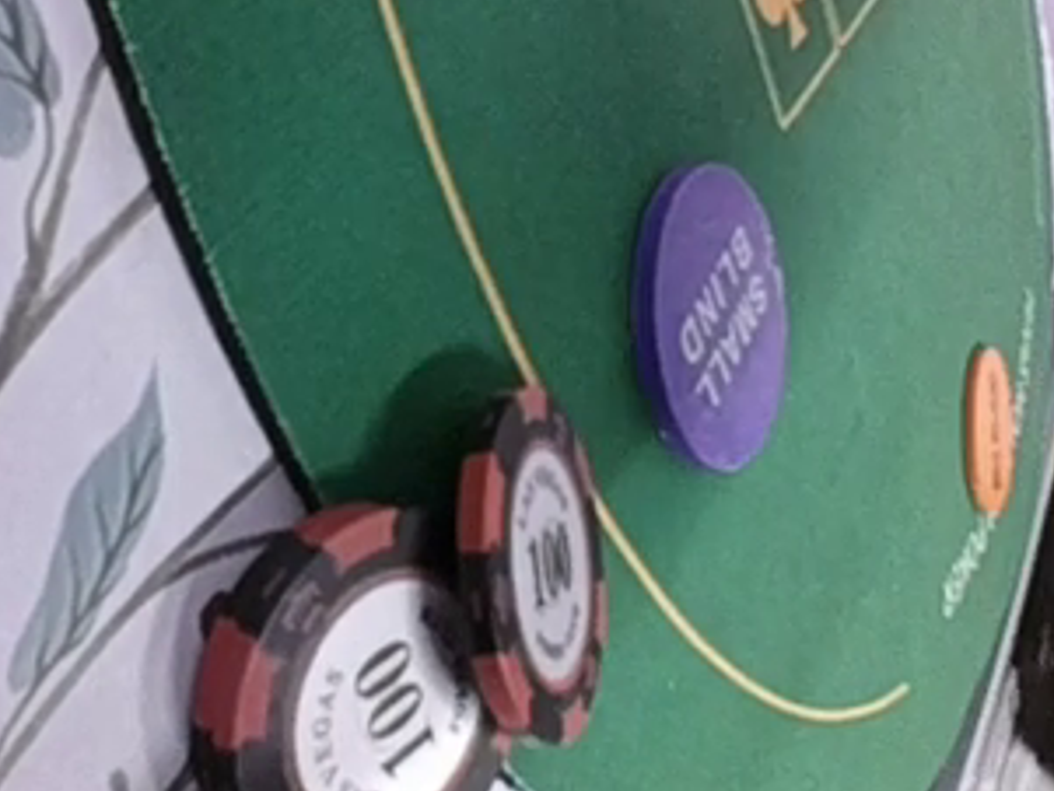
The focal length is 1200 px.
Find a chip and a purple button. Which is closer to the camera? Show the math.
Chip: pixel (534, 579), depth ~ 12.3 cm
Purple button: pixel (705, 285), depth ~ 17.4 cm
Comparison: 12.3 < 17.4
Closer to the camera: chip
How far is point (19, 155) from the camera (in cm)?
9.1
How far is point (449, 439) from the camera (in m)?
0.130
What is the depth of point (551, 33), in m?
0.150
